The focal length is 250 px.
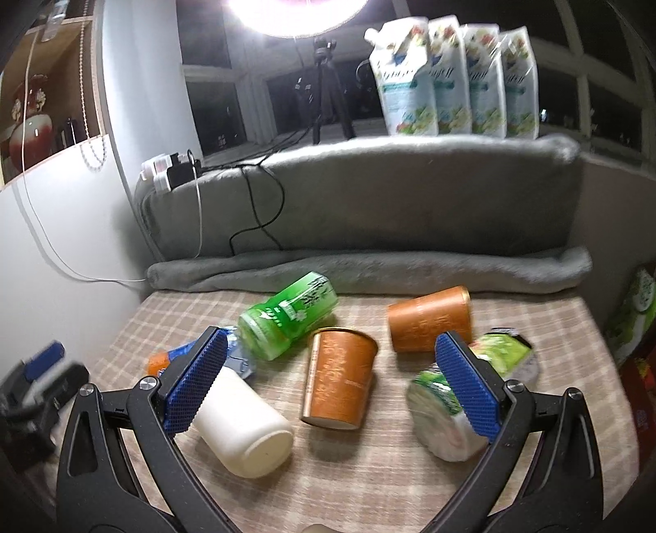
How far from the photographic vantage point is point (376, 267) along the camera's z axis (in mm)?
343

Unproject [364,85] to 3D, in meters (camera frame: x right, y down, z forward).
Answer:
(0.148, -0.732, 0.881)

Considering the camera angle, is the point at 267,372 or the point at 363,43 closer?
the point at 267,372

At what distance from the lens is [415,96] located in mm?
332

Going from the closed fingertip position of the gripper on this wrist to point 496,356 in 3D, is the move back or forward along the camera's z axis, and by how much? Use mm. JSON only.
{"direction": "forward", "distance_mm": 19}

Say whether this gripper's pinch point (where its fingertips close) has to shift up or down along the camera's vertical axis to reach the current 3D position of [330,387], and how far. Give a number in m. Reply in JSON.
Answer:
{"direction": "down", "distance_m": 0.068}

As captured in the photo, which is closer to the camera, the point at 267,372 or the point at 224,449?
the point at 224,449

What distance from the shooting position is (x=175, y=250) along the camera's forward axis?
49.3 cm

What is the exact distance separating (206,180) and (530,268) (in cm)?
52.1

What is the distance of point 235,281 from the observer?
418mm

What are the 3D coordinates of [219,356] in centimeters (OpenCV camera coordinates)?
(-4.9, 4.3, 9.9)

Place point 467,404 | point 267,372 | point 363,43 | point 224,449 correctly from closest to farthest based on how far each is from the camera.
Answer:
1. point 467,404
2. point 224,449
3. point 267,372
4. point 363,43

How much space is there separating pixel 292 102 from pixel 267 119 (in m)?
0.141

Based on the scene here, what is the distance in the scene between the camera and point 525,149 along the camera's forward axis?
0.239m

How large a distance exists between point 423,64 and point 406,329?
392 millimetres

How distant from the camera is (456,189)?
29.6 centimetres

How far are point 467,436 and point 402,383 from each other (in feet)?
0.393

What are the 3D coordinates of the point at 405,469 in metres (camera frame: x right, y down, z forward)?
(0.064, 0.177, 0.151)

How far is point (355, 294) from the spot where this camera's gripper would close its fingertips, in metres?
0.243

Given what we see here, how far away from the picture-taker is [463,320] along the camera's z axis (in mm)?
212

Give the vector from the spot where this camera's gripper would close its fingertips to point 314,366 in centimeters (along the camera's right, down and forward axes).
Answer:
(-1.4, 5.8, 7.8)

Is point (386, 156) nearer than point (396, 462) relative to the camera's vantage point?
No

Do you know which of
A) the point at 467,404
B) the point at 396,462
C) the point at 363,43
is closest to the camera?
the point at 467,404

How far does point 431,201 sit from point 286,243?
0.232 m

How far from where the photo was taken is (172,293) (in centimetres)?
46.0

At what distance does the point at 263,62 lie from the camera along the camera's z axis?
0.851 meters

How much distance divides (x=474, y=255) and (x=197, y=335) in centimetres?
42.3
